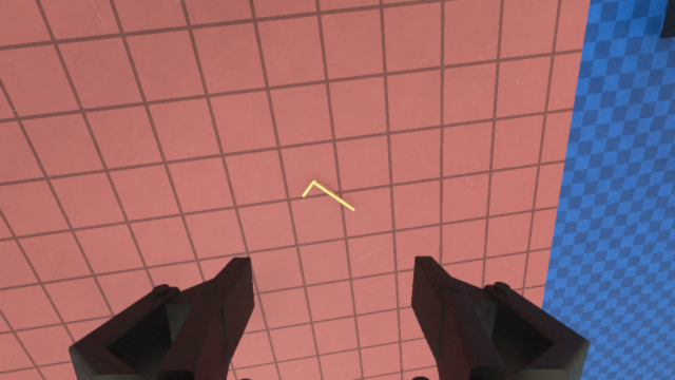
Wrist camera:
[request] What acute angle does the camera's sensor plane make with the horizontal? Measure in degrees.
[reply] 19°.
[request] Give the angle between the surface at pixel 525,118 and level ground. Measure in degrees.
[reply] 0°.
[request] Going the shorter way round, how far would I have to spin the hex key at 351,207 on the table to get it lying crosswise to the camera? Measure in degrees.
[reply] 37°.
